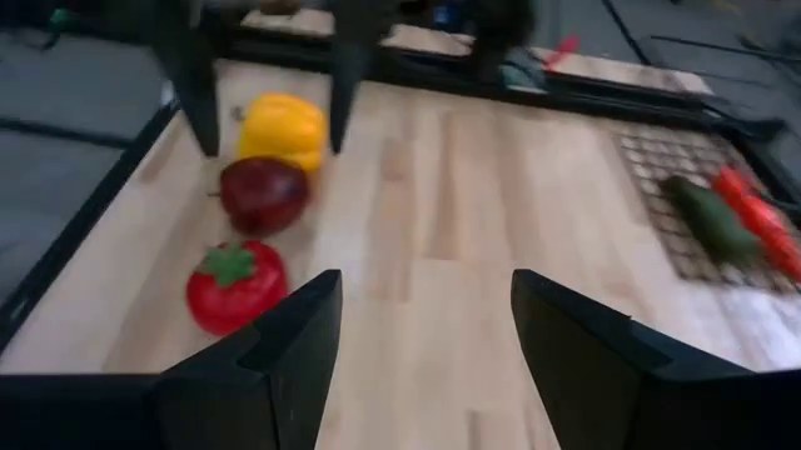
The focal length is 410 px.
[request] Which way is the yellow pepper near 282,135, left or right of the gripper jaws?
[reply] Left.
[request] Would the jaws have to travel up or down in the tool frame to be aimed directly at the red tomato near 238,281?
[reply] Down.
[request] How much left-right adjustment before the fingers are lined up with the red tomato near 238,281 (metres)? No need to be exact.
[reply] Left: 0.11 metres.
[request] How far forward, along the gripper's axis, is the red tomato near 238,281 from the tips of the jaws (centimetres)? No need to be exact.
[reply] Approximately 13 centimetres.
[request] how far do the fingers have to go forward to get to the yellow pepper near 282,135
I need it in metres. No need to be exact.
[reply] Approximately 0.27 metres.
